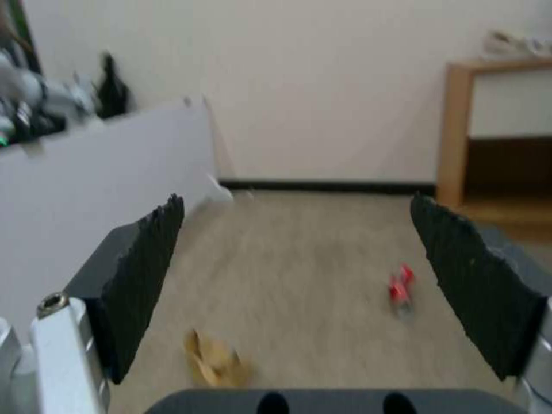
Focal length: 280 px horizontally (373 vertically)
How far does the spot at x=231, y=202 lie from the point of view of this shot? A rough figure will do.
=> Roughly 1.5 m from the viewpoint.
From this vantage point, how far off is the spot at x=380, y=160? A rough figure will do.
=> I'd say 1.3 m.
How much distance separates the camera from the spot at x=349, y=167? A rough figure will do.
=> I'd say 1.4 m.
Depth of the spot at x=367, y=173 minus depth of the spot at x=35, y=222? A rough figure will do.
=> The spot at x=367, y=173 is 0.6 m farther back.
